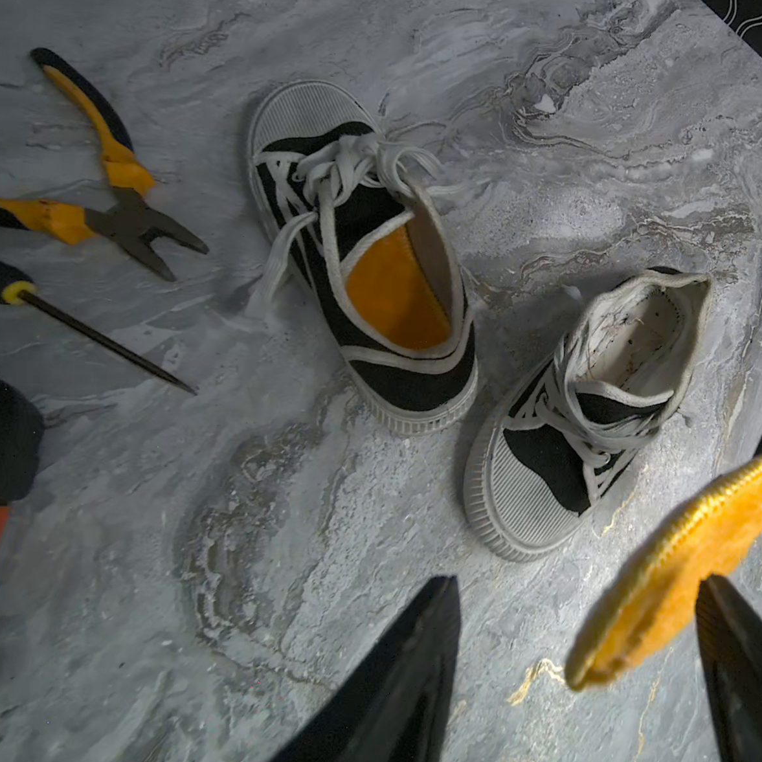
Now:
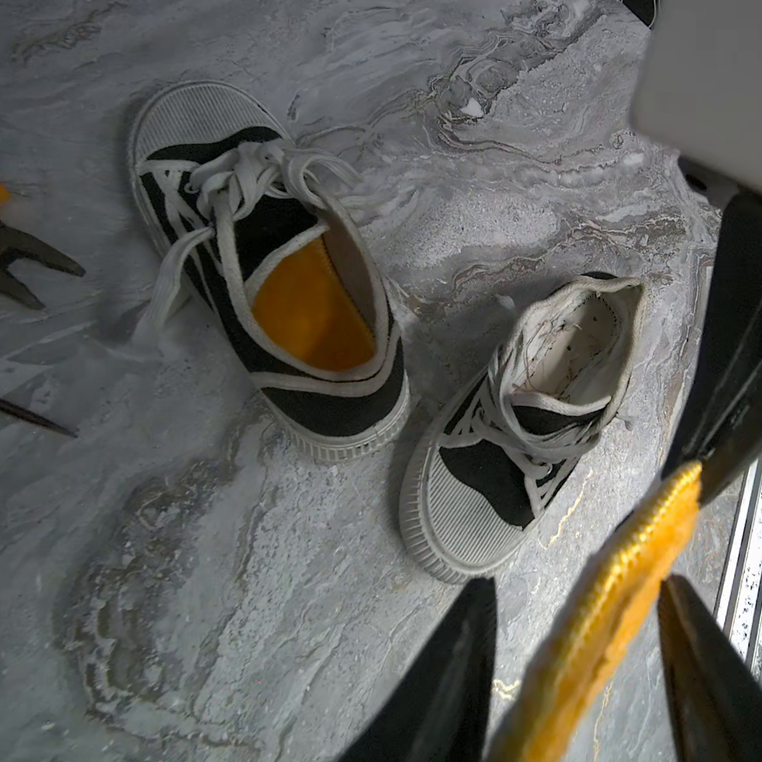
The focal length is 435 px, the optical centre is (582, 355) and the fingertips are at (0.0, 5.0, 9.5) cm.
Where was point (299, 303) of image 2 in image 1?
[384, 285]
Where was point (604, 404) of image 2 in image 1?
[666, 398]
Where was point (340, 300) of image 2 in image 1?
[419, 284]
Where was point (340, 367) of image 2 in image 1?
[419, 346]
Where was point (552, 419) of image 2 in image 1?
[614, 409]
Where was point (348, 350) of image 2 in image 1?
[426, 331]
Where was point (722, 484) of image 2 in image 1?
out of view
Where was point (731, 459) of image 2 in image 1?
out of view
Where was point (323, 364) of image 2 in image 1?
[404, 342]
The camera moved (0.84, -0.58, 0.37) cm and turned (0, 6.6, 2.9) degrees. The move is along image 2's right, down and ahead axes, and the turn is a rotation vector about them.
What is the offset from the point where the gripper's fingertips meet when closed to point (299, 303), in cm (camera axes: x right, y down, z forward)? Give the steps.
Same point in image 1: (384, 285)
Lens distortion: small
Corrected for the turn = (384, 285) rotated by (0, -6.6, -2.9) degrees = (316, 293)
Disparity in x = 316 - 299 = 17 px
Pixels from centre = 316 - 582 = -266 px
Depth = (focal length * move right - pixels from centre * move ahead) / disparity = (435 * 0.84 - (-266) * 0.37) / 17 = (365.4 - (-98.42)) / 17 = 463.82 / 17 = 27.3 cm
Right of the camera ≈ -17.8 cm
Down from the camera ≈ -3.1 cm
From the fingertips = (right, down, depth) - fingertips = (-17.8, -3.1, 27.3) - (0.0, 5.0, 9.5) = (-17.8, -8.1, 17.8) cm
Would closing now pinch that exact spot? no
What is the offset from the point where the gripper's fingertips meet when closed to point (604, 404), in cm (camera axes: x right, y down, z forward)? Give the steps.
Same point in image 1: (666, 398)
Lens distortion: small
Corrected for the turn = (666, 398) rotated by (0, -6.6, -2.9) degrees = (617, 394)
Disparity in x = 617 - 604 = 13 px
Pixels from centre = 617 - 582 = 35 px
Depth = (focal length * move right - pixels from centre * move ahead) / disparity = (435 * 0.84 - 35 * 0.37) / 13 = (365.4 - 12.95) / 13 = 352.45 / 13 = 27.1 cm
Right of the camera ≈ 1.4 cm
Down from the camera ≈ 2.9 cm
From the fingertips = (right, down, depth) - fingertips = (1.4, 2.9, 27.1) - (0.0, 5.0, 9.5) = (1.4, -2.1, 17.6) cm
Would closing now pinch that exact spot? no
